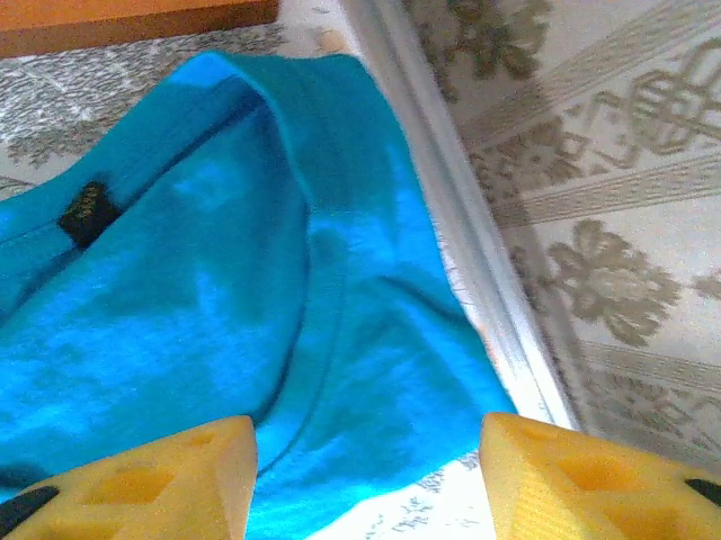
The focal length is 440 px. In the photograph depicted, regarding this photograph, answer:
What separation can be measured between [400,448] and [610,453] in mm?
102

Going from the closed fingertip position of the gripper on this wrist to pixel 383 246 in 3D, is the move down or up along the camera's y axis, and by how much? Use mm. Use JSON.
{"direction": "up", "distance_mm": 44}

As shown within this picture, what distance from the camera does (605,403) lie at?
252mm

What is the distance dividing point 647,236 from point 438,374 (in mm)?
103

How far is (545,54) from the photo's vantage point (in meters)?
0.183

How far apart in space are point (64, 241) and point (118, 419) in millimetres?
59

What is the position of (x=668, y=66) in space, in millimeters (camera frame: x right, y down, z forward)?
(101, -67, 144)

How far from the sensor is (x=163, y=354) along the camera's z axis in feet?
0.462

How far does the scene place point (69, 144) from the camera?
16.5 centimetres

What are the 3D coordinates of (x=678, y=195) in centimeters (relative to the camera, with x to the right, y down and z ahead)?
(11.6, -2.7, 15.9)

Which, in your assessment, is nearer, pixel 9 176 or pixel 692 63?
pixel 692 63

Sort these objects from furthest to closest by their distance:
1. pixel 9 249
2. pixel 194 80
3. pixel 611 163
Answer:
pixel 611 163 > pixel 194 80 > pixel 9 249

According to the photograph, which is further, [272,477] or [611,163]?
[611,163]

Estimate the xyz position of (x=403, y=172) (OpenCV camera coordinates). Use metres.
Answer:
(0.015, -0.035, 0.160)

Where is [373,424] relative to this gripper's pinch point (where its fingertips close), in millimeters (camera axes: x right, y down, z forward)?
(2, 20, 65)

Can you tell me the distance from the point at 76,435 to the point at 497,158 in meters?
0.223

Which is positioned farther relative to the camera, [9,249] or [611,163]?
[611,163]

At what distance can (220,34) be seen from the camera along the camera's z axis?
18.0 cm

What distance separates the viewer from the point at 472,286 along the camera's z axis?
217mm

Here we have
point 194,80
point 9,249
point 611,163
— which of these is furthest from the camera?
point 611,163

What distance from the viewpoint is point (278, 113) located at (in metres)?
0.136

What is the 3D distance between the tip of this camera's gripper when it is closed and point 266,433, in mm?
61

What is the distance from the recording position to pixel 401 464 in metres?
0.164

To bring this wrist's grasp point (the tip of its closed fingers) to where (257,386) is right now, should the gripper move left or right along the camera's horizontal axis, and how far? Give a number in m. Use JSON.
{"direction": "left", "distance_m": 0.036}

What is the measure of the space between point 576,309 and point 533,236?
0.046 m

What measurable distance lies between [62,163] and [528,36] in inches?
7.69

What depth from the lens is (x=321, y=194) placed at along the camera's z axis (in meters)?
0.143
